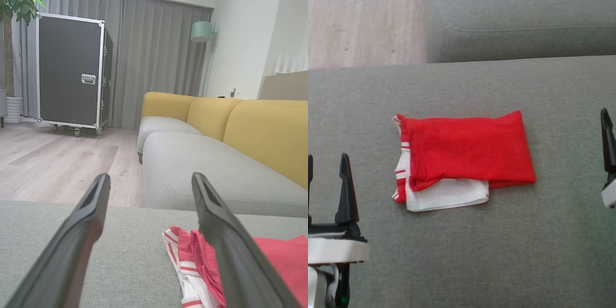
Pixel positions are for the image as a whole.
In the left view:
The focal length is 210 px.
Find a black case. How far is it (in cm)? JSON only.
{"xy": [69, 68], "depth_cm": 230.3}
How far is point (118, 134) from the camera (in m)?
3.033
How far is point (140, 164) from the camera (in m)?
1.891
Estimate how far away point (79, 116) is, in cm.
247.0
